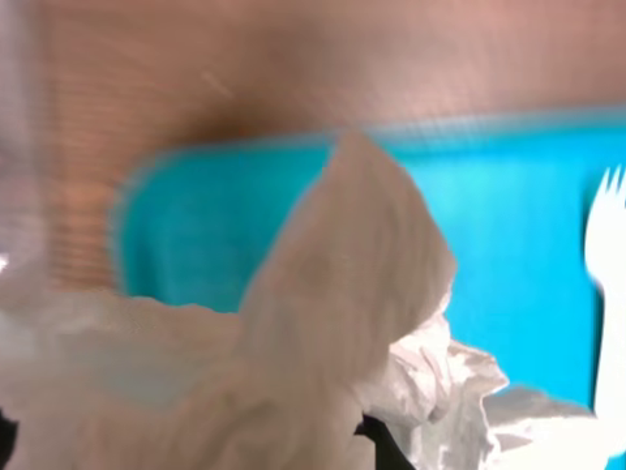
<question>Depth of the surface at x=230, y=193 from the viewer?
A: 22.7 centimetres B: 12.9 centimetres C: 39.9 centimetres D: 7.4 centimetres</question>
<answer>A</answer>
<question>How far into the scene is the surface at x=477, y=34, counting from the camera?
A: 21.0 centimetres B: 33.3 centimetres</question>
<answer>A</answer>
<question>Length of the straight line joining the surface at x=507, y=172 and the surface at x=9, y=189?
A: 13.4 centimetres B: 26.7 centimetres C: 6.7 centimetres D: 53.1 centimetres</question>
<answer>B</answer>
